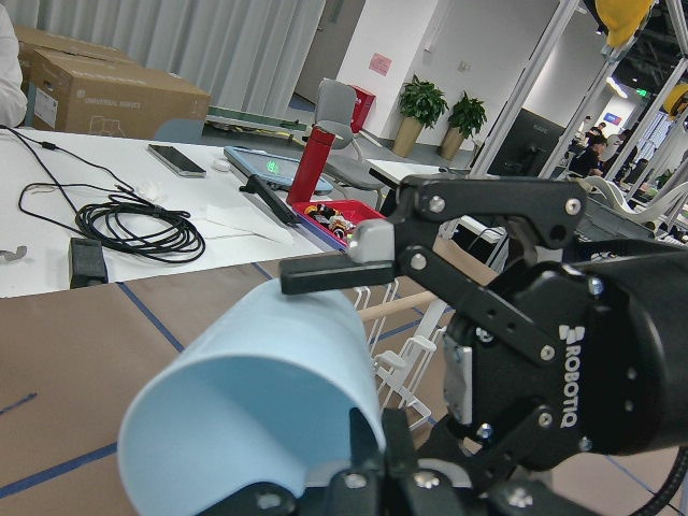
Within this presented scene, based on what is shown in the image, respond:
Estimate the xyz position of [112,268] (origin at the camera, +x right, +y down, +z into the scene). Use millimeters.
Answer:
(-384, 13, 818)

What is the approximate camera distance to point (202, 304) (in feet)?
2.299

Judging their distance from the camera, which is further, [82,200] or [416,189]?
[82,200]

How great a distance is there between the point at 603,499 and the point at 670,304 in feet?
2.110

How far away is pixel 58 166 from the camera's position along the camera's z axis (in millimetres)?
1050

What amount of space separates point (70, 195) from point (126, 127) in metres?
2.113

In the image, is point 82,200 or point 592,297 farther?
point 82,200

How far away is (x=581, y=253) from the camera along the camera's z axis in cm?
24.5

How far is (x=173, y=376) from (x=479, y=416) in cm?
10.8

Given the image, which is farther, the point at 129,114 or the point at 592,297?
the point at 129,114

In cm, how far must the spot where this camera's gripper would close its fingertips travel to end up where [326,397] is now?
3.5

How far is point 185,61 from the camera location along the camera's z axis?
386.7 cm

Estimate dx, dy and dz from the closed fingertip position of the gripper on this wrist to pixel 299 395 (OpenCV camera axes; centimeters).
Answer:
(-3.0, -0.7, 2.8)

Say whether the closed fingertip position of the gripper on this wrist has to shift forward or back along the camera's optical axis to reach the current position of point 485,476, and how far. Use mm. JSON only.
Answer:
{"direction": "forward", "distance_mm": 21}

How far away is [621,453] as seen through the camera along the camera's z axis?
0.181 m

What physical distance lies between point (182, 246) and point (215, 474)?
840 millimetres

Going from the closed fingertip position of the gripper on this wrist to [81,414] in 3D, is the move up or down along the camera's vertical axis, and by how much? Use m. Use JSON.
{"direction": "down", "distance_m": 0.090}

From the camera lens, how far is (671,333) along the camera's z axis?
16.6 centimetres

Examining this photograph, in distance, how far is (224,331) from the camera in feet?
0.490

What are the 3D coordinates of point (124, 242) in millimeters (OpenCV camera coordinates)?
(-392, -31, 878)

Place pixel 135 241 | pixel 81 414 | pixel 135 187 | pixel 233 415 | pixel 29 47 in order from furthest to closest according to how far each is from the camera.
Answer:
pixel 29 47, pixel 135 187, pixel 135 241, pixel 81 414, pixel 233 415

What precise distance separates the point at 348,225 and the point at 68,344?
854mm

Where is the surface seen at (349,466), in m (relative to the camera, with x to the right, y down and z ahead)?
(0.001, 0.053, 0.129)

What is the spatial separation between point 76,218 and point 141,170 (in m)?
0.339

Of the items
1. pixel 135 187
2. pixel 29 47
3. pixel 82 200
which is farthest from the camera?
pixel 29 47

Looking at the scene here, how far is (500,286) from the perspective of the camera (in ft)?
0.618

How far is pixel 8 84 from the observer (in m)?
1.315
